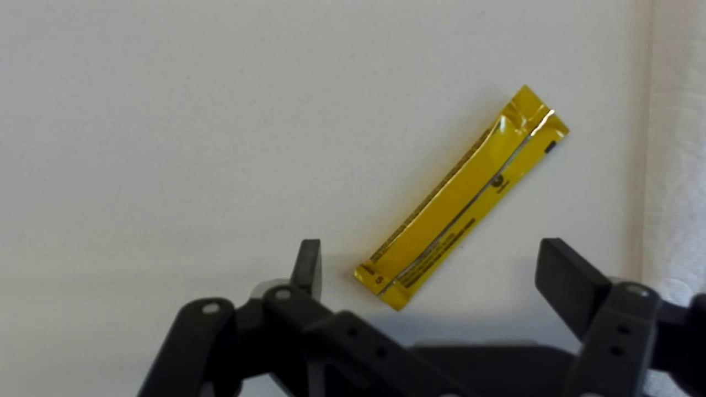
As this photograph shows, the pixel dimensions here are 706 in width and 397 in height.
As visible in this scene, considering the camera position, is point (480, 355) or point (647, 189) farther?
point (647, 189)

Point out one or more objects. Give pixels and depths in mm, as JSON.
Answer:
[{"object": "slim yellow foil-like sachet", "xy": [462, 199], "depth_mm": 170}, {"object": "smooth white counter", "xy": [165, 138], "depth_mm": 162}]

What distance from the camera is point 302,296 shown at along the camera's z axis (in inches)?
4.51

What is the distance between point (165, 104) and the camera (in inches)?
6.27

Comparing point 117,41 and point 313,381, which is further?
point 117,41

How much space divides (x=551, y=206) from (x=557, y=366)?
10.7 centimetres

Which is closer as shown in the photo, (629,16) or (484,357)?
(484,357)

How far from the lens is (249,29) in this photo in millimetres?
155

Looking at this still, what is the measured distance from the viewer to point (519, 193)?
0.179 meters

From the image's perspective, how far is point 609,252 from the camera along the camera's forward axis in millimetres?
188

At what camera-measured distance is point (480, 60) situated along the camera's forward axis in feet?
0.538

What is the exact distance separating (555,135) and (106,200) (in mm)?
188

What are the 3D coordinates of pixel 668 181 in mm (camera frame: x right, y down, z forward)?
(138, -9, 179)

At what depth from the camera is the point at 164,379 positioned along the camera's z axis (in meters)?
0.084

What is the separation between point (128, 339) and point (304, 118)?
0.127 meters

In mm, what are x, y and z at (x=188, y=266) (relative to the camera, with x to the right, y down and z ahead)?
(-72, 28, 175)

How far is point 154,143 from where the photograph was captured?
162mm

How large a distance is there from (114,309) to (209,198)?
0.067 metres
